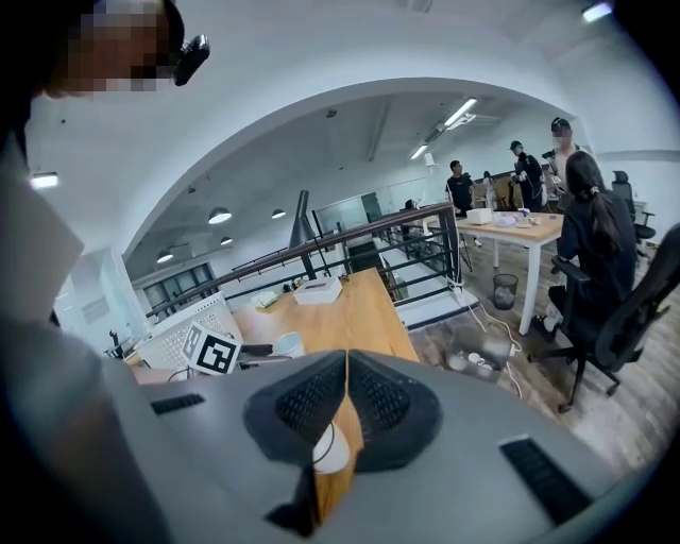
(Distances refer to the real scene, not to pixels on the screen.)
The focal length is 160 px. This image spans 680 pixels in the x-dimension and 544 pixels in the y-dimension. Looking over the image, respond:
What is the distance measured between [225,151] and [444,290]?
2.529 m

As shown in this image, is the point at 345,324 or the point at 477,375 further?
the point at 477,375

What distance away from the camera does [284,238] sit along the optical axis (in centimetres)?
591.9

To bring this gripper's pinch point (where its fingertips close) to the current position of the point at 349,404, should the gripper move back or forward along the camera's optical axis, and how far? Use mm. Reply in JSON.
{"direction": "forward", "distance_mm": 138}

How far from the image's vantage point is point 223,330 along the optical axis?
0.413 meters

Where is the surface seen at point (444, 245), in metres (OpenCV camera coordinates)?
(0.918, -0.235, 1.378)

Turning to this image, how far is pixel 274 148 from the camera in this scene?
2862 millimetres

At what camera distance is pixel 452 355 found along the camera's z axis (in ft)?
3.032

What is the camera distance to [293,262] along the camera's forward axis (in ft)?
19.091

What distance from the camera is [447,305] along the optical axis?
1368 millimetres

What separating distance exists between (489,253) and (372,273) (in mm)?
2569

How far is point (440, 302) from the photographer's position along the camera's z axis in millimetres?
1445

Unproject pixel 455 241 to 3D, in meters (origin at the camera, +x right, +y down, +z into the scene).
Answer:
(0.927, -0.250, 1.222)

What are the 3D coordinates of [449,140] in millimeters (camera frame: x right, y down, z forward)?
(3160, -4038, 3631)

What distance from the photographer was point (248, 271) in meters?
1.343

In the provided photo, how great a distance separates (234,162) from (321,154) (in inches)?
89.84

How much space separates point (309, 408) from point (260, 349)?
32.3 centimetres

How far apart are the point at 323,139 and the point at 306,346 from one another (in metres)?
4.407

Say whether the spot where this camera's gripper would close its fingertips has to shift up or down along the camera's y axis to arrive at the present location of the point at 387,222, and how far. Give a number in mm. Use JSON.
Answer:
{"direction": "up", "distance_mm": 424}

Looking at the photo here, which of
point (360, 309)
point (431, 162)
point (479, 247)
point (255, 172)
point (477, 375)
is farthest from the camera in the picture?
point (255, 172)

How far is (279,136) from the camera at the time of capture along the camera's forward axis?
2576 millimetres

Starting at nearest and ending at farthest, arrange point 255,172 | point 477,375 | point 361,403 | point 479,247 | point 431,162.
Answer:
point 361,403, point 477,375, point 431,162, point 479,247, point 255,172

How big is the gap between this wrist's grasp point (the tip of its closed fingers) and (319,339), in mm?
399

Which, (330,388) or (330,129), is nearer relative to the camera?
(330,388)

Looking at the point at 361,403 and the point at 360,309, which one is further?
the point at 360,309

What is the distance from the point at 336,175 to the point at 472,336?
6043 mm

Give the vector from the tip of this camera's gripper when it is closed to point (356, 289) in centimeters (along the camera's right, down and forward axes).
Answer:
(4.5, 3.4, 61.9)
